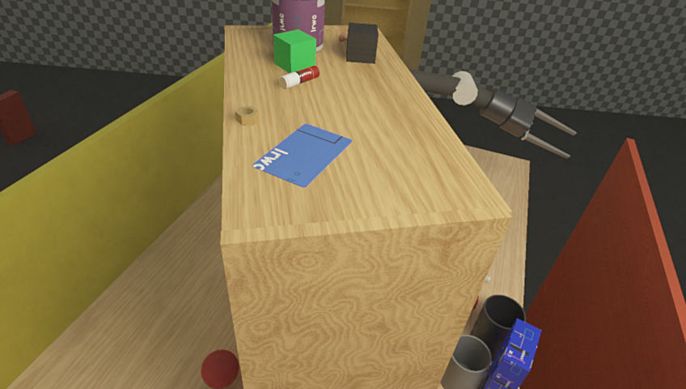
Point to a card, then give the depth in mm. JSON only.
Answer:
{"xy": [302, 155], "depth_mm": 385}

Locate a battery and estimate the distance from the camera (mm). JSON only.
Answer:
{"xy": [298, 77], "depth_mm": 482}

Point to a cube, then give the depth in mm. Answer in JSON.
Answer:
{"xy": [294, 50], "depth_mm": 495}

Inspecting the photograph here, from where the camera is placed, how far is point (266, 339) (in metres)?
0.382

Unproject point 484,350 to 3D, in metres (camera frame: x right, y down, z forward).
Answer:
(0.254, 0.280, 0.774)

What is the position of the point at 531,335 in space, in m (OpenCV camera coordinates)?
(0.309, 0.230, 0.707)

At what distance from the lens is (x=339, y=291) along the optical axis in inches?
14.08

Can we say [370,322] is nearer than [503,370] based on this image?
Yes

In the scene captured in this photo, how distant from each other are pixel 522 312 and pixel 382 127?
0.563 metres

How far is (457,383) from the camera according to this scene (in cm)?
76.3

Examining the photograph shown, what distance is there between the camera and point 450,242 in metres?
0.345

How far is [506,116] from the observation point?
1.055 meters

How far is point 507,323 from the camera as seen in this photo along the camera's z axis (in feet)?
2.835

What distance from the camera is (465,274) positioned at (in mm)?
378

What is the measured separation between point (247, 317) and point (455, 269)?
180mm

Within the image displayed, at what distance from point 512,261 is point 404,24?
73.73 inches

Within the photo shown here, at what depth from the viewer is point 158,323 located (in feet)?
2.826

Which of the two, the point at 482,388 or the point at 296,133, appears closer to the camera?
the point at 296,133

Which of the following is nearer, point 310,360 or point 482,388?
point 310,360

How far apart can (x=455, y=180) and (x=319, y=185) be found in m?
0.118
